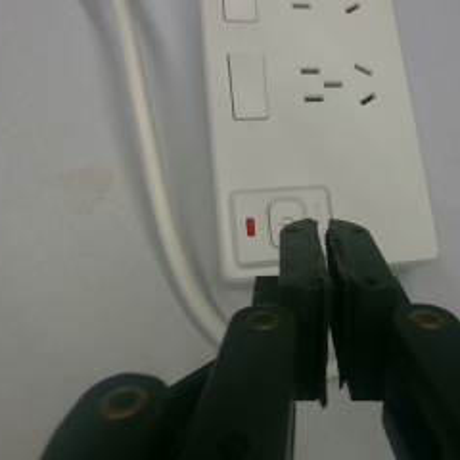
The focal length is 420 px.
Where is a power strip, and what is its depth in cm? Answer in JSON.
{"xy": [330, 135], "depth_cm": 16.6}
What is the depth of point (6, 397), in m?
0.151
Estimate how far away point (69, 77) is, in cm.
18.0
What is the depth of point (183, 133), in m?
0.183
